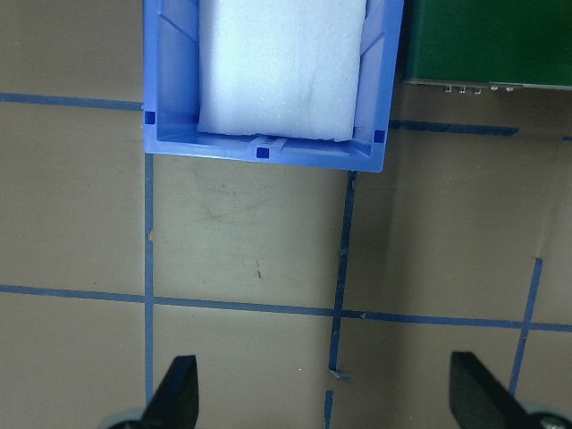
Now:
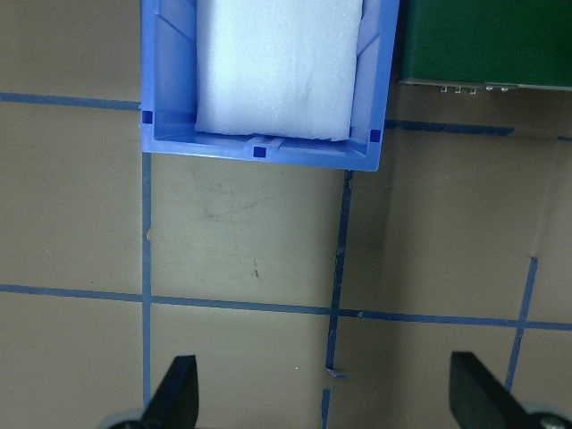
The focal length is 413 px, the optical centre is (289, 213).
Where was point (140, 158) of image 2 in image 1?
[143, 159]
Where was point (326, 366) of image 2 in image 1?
[329, 368]
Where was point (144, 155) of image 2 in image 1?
[146, 155]
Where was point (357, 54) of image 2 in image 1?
[361, 54]
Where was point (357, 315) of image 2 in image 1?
[360, 317]
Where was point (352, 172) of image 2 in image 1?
[355, 173]
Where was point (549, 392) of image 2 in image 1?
[553, 394]
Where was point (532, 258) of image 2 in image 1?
[536, 259]
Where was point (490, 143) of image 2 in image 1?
[494, 143]
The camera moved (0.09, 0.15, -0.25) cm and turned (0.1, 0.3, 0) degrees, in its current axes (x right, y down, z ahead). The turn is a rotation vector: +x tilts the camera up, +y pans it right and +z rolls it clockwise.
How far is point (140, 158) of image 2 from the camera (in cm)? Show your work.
Same point in image 1: (143, 159)
Lens distortion: small
With the camera's turn undone = (143, 159) rotated by (-0.1, -0.3, 0) degrees = (141, 160)
Parallax in y = 160 − 158 = 2 px, too small to triangulate
Depth by eye ≈ 47.7 cm
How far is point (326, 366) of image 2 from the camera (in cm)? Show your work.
Same point in image 1: (329, 368)
Lens distortion: small
With the camera's turn undone = (329, 368) rotated by (-0.1, -0.3, 0) degrees = (327, 369)
Parallax in y = 369 − 366 = 3 px, too small to triangulate
Depth by eye ≈ 53.7 cm
